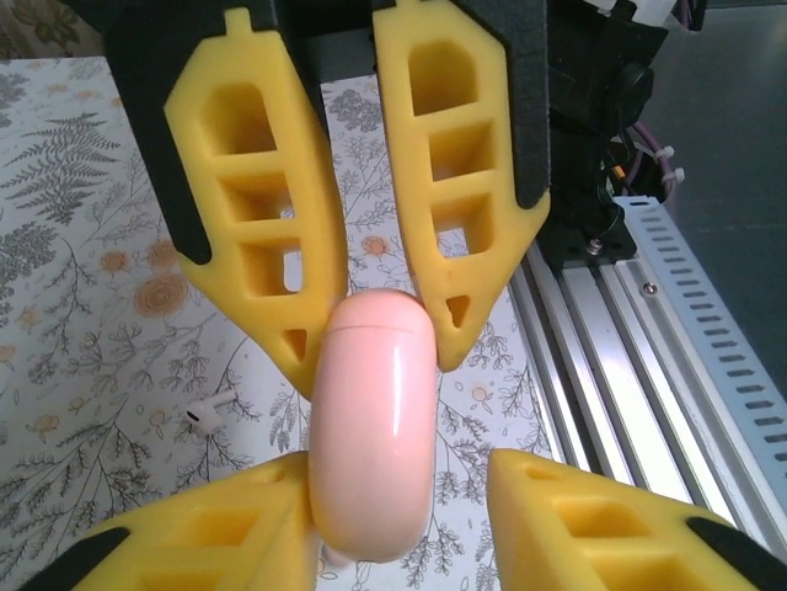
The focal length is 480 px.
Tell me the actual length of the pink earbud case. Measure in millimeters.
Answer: 43
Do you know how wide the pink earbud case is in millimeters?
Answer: 20
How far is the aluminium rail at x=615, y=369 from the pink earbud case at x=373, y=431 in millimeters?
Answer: 292
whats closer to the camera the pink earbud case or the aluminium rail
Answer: pink earbud case
